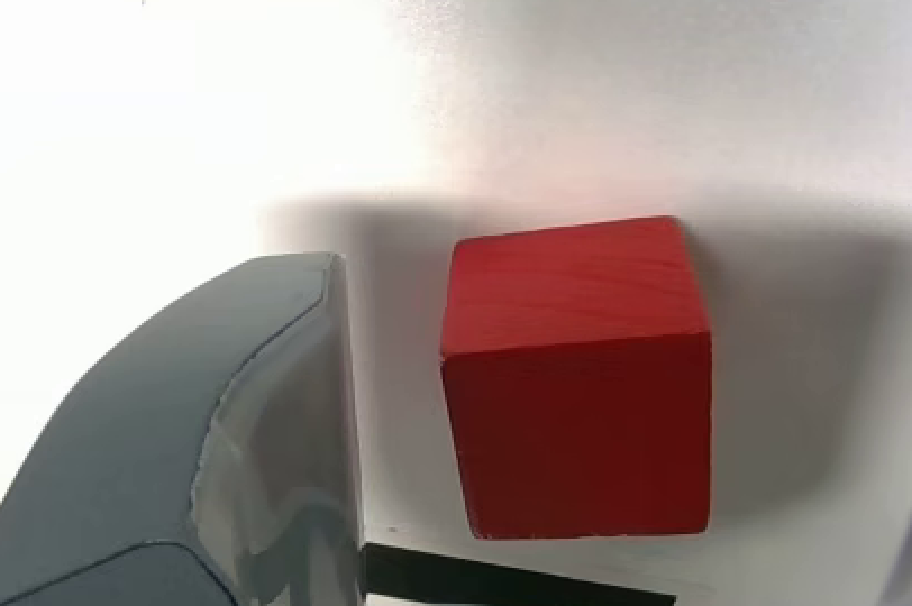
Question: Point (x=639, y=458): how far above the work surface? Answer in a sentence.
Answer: Its height is 4.1 cm.

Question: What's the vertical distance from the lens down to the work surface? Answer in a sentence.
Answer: The camera is at 15.2 cm.

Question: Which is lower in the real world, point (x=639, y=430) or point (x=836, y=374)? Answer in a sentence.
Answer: It's point (x=836, y=374).

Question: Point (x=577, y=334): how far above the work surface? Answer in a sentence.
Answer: It's 3.9 cm up.

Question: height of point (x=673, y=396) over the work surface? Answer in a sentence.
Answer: Its height is 4.1 cm.

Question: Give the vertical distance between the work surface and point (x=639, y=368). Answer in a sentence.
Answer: It's 4.0 cm up.

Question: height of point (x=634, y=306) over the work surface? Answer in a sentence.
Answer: It's 3.2 cm up.

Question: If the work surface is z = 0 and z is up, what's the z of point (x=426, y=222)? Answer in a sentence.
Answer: Its height is 0.0 cm.

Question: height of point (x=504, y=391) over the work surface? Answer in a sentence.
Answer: Its height is 4.3 cm.

